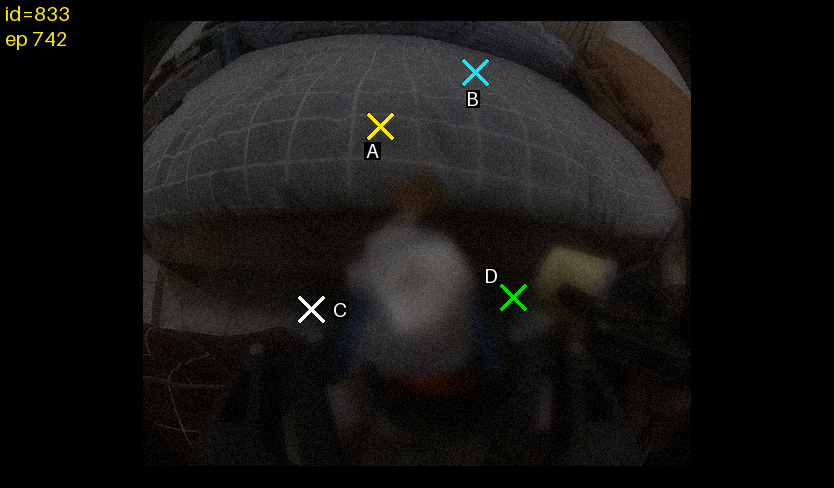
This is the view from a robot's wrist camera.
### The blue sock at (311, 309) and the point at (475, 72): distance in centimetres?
Just about 61.5 centimeters.

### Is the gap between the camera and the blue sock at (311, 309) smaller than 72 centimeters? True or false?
true

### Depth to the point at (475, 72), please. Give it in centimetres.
24.2 centimeters, roughly.

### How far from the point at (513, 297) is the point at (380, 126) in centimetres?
Somewhere around 61.2 centimeters.

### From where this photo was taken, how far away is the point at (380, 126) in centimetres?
Somewhere near 13.2 centimeters.

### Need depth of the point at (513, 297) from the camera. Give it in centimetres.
Roughly 58.9 centimeters.

